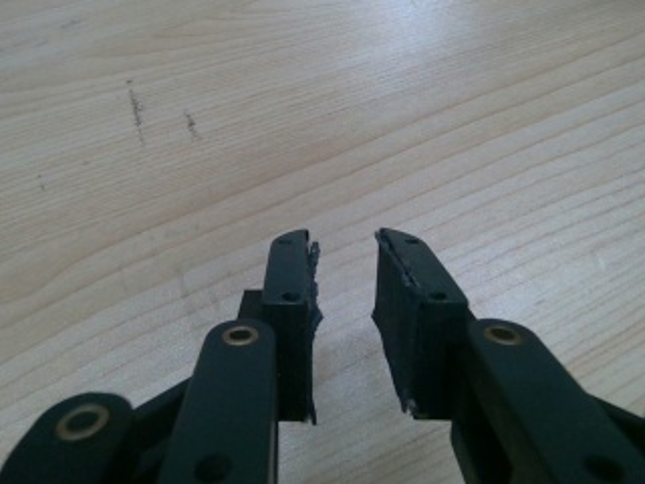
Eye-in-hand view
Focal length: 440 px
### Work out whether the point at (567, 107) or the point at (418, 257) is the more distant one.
the point at (567, 107)

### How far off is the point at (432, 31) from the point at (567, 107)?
approximately 69 mm

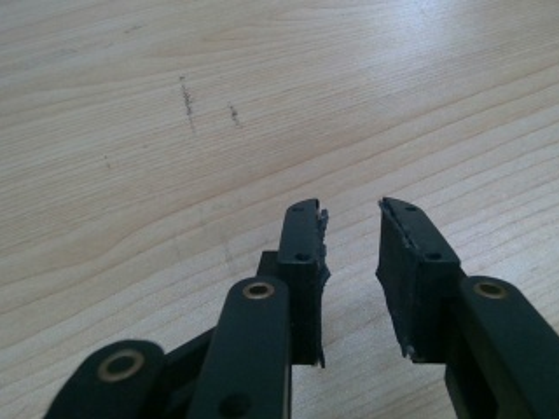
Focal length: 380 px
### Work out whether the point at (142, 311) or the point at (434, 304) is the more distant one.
the point at (142, 311)

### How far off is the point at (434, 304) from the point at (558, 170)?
approximately 121 mm

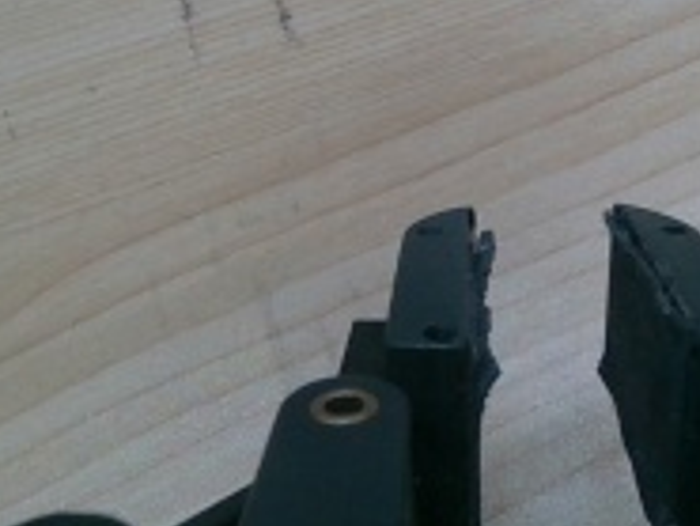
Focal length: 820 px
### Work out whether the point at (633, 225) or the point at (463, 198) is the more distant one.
the point at (463, 198)

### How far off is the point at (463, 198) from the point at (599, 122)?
approximately 32 mm

